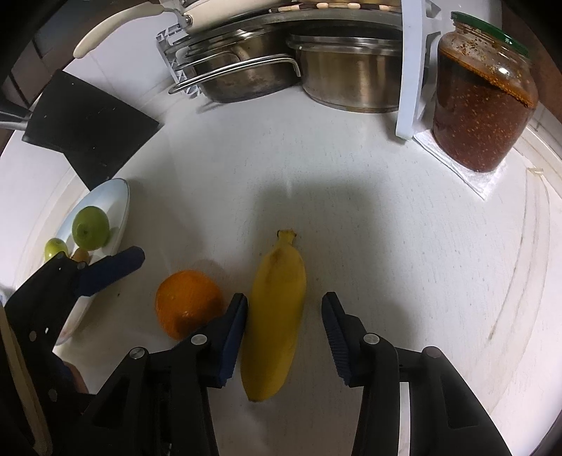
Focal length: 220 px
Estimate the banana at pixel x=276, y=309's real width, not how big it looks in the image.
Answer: Approximately 29 millimeters.
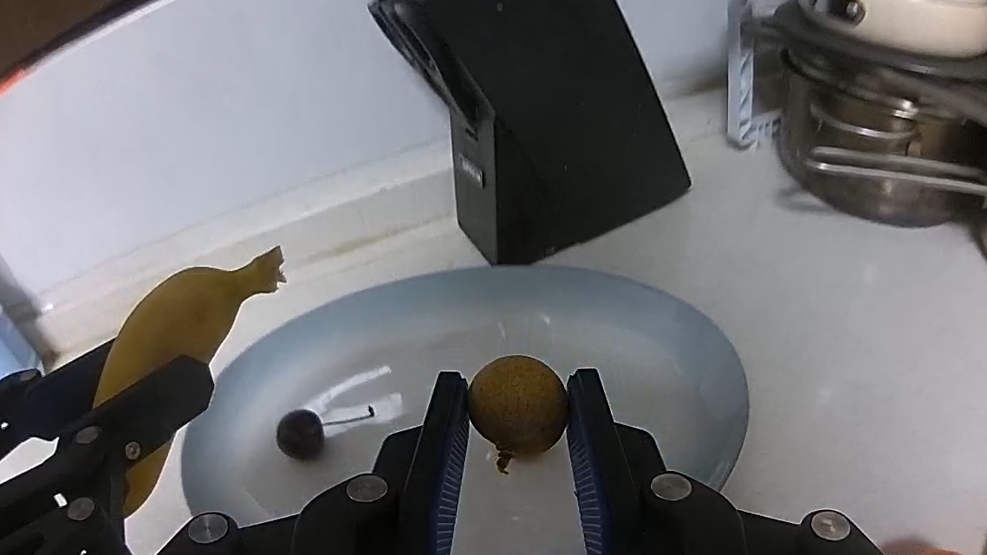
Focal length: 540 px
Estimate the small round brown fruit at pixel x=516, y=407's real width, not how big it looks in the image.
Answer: Approximately 21 millimeters.
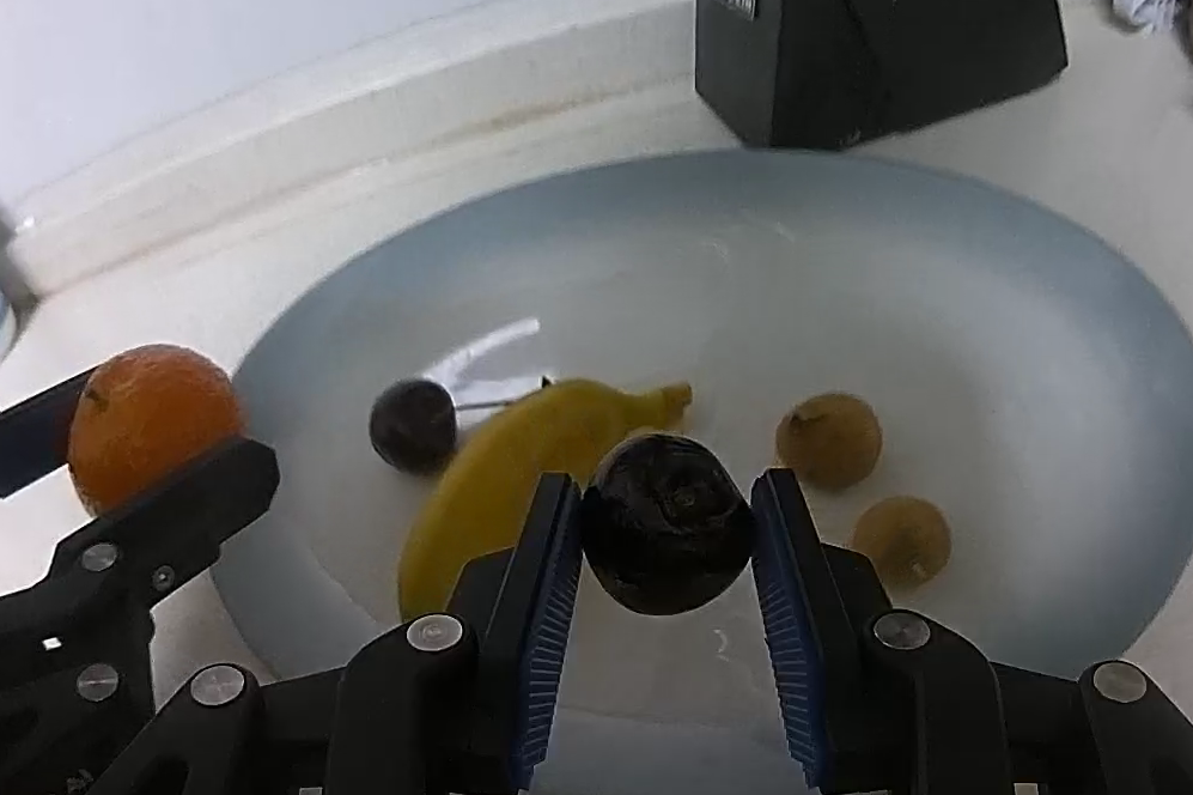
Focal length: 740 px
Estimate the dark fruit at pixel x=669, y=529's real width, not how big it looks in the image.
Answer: Approximately 28 millimeters.
